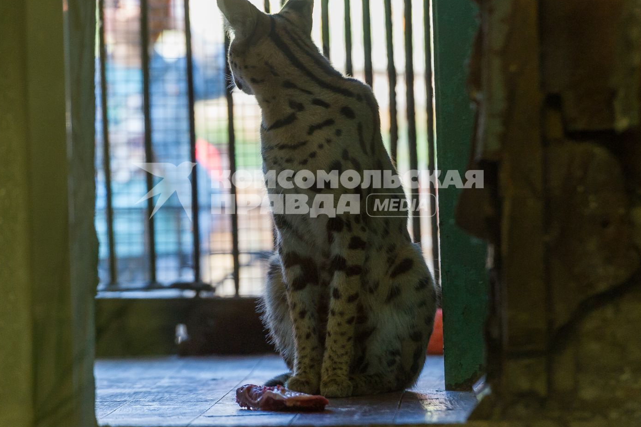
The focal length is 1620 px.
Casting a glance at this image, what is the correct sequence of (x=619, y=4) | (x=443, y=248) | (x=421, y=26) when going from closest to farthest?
1. (x=619, y=4)
2. (x=443, y=248)
3. (x=421, y=26)

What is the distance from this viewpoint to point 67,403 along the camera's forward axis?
4.86 m

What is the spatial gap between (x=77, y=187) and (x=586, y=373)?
163 centimetres

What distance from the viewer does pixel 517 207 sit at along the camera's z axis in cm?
475

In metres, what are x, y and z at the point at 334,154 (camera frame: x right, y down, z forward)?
(0.06, -0.26, 7.18)

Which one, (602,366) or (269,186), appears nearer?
(602,366)

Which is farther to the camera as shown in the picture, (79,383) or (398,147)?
(398,147)

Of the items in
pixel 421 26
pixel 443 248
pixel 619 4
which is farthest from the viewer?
pixel 421 26

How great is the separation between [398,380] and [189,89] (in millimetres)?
4490

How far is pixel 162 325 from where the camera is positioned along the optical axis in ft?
36.0

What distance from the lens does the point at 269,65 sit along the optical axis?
7537 mm

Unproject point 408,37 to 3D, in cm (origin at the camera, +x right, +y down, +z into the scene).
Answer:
(59, -117, 1076)

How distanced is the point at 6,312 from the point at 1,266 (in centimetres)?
14

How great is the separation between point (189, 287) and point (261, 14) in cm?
385

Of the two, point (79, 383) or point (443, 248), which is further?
point (443, 248)

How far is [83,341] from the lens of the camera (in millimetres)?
4909

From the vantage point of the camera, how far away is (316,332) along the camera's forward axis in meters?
7.43

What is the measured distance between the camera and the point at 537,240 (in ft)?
15.6

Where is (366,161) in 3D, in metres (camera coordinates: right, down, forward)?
(0.21, -0.23, 7.33)

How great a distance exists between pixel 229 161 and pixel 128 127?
0.98m

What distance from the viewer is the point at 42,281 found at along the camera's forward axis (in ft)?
16.0

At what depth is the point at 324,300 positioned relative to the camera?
7565 mm

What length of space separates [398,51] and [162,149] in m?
1.85
